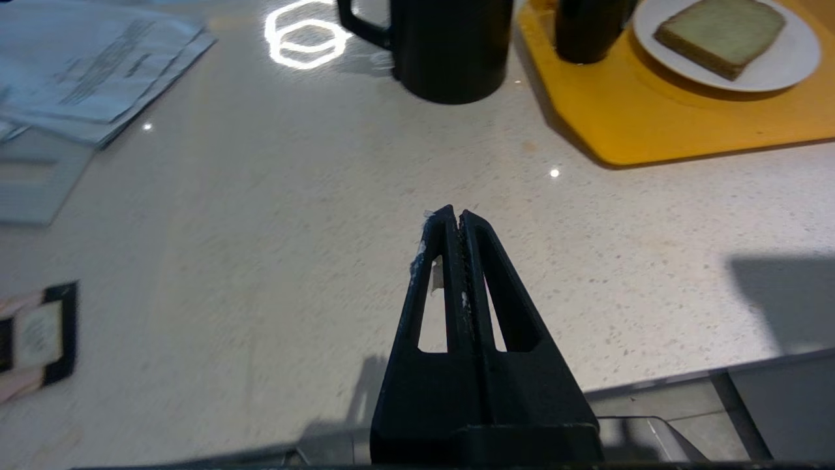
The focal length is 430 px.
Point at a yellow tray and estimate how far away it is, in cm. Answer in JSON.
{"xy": [648, 118], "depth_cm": 46.2}
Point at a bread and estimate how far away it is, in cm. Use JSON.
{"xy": [720, 31], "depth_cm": 49.9}
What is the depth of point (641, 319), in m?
0.34
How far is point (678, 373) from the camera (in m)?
0.32
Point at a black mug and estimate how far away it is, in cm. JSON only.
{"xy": [590, 20], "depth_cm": 46.4}
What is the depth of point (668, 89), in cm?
48.5
